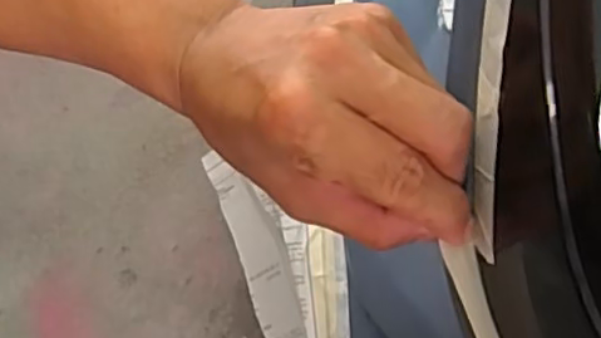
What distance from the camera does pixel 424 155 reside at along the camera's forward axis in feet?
0.845

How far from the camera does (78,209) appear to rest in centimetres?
69.1

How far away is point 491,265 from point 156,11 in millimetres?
162

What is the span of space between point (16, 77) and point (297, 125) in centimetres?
58.3

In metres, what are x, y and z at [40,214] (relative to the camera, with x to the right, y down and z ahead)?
(-0.249, 0.044, 0.682)

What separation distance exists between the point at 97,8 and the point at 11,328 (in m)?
0.440

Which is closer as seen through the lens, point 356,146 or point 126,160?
point 356,146

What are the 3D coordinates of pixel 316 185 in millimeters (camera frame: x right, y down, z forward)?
(5, 6, 280)

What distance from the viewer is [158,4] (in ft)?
0.965

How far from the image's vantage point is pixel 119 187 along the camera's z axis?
706 mm

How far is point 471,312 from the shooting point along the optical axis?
0.282 metres

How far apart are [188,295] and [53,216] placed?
0.492 feet

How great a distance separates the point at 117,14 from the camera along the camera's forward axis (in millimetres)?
287

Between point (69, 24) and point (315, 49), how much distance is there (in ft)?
0.363

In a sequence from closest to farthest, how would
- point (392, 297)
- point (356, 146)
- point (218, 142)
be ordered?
1. point (356, 146)
2. point (218, 142)
3. point (392, 297)

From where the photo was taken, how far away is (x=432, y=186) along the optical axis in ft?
0.851

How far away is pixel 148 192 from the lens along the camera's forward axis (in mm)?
710

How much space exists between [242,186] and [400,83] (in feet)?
1.252

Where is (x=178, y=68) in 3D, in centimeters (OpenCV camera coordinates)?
(-5.0, -4.1, 29.5)

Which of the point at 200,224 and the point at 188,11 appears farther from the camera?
the point at 200,224

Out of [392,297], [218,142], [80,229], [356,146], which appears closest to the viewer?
[356,146]

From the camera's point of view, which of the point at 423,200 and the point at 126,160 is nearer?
the point at 423,200

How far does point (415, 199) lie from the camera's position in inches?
10.15
